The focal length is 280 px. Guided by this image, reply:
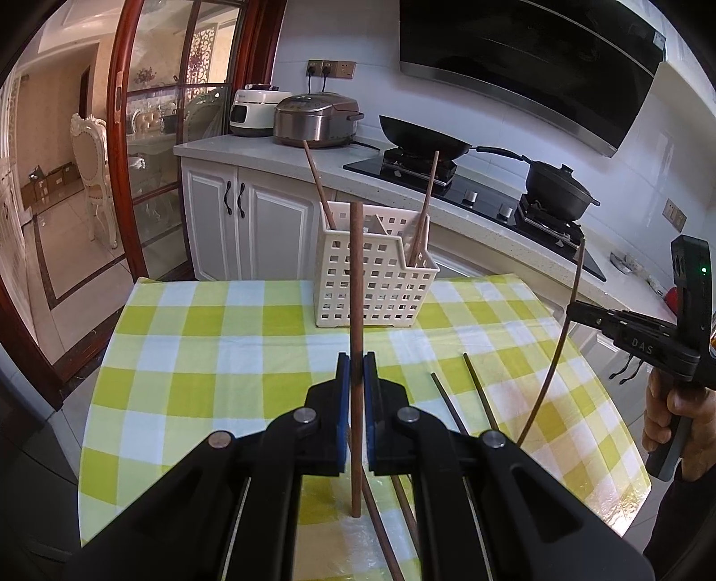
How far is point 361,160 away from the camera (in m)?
0.788

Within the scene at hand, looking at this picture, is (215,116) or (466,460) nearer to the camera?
(466,460)

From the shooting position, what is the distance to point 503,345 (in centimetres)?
40.4

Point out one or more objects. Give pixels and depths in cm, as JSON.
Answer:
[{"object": "white slotted basket", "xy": [376, 277], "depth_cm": 32.5}, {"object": "chopstick", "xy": [356, 313], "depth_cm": 12.9}]

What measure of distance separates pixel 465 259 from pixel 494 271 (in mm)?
79

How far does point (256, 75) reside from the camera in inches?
41.58

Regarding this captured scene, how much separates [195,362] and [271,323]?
0.382ft

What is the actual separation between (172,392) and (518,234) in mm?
731

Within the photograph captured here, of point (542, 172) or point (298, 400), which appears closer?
point (298, 400)

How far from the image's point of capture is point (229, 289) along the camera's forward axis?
393 mm

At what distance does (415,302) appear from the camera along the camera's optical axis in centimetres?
36.5

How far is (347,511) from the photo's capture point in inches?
7.69

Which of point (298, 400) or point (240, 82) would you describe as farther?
point (240, 82)

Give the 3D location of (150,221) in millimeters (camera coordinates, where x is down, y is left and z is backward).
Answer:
(-354, 1004, -1030)

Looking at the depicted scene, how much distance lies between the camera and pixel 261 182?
30.69 inches

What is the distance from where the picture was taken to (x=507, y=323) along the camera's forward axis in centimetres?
45.1

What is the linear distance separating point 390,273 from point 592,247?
96.4 cm

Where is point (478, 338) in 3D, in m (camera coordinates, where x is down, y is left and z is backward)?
(0.071, -0.194, -0.407)
